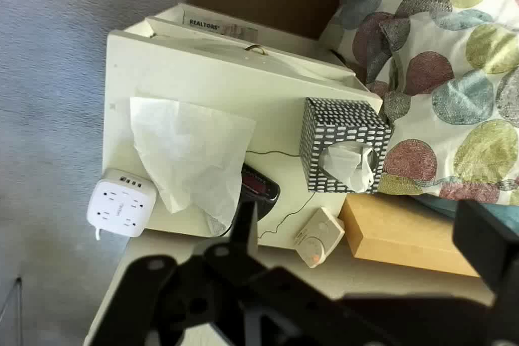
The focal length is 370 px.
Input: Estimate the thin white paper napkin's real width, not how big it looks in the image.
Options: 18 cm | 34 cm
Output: 18 cm
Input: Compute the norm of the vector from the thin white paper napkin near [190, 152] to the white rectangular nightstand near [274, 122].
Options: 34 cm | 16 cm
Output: 16 cm
